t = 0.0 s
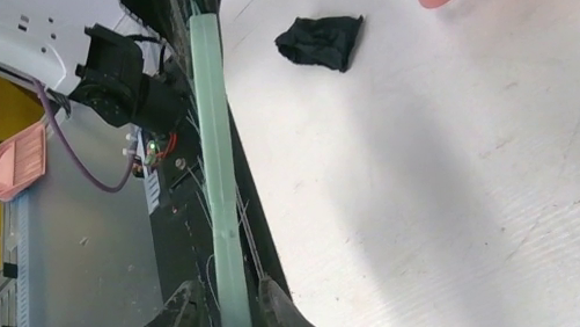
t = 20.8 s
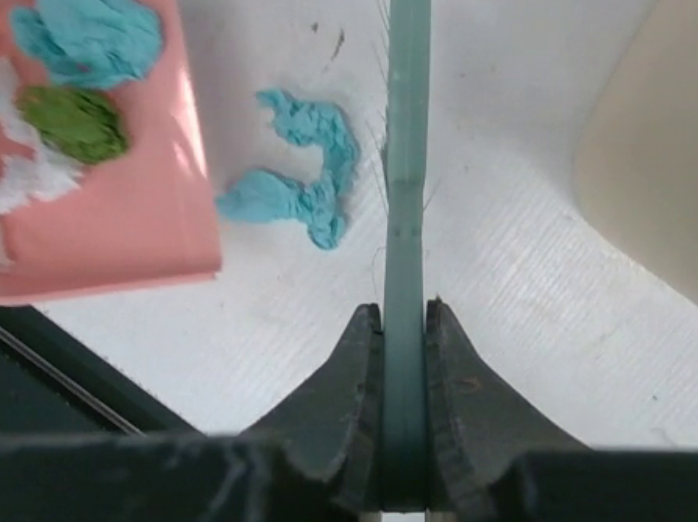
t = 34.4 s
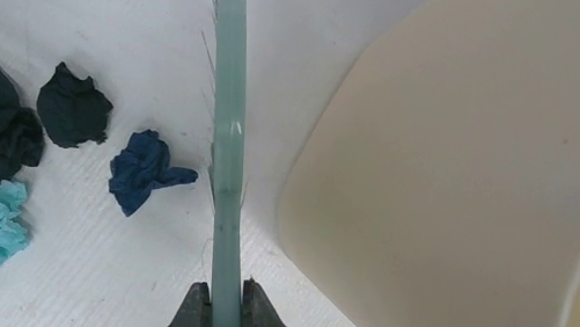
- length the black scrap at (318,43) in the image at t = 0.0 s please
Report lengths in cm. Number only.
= 6.9
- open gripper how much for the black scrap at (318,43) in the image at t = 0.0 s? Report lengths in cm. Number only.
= 4.6
